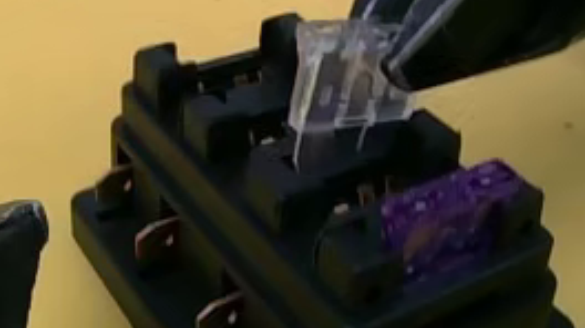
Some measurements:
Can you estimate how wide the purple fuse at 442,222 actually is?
Around 1.1 cm
